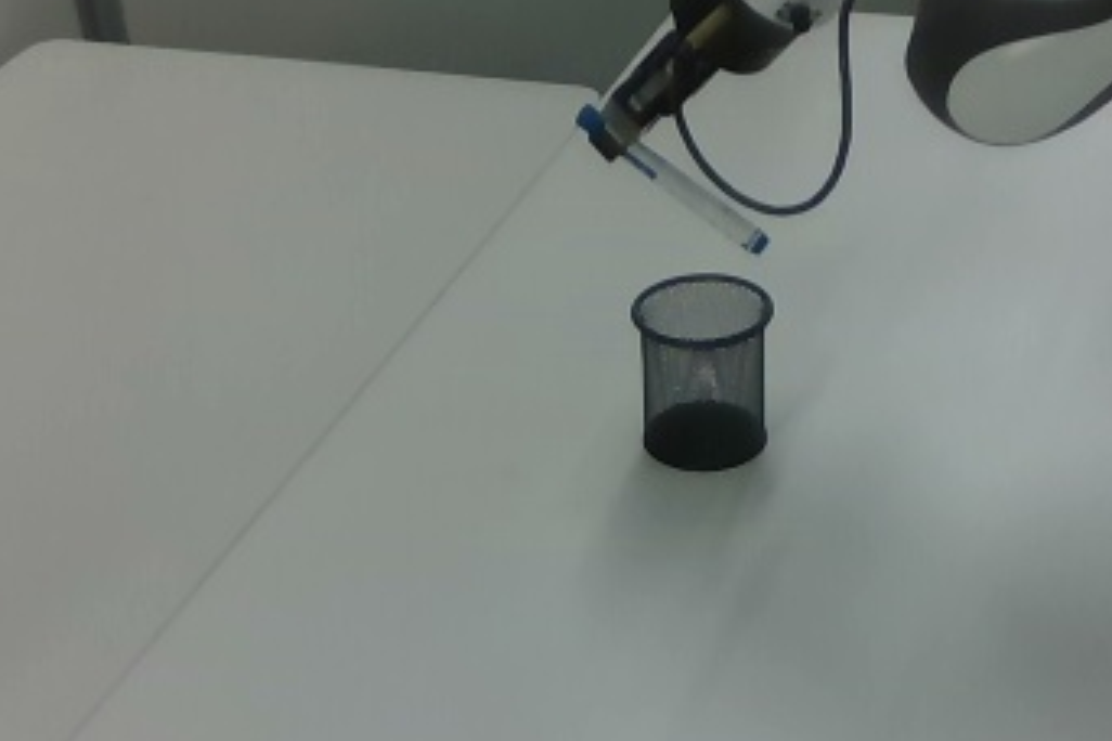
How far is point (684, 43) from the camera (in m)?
1.11
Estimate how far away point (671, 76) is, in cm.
112.8
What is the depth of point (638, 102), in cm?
112.5
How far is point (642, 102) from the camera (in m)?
1.13
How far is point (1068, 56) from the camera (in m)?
0.95
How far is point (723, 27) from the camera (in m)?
1.09
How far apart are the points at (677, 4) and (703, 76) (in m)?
0.05
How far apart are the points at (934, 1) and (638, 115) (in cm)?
20.4
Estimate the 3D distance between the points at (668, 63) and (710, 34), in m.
0.04
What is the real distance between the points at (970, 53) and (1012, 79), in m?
0.02
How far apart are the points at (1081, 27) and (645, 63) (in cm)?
29.5
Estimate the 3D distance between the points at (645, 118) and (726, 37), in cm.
6.7
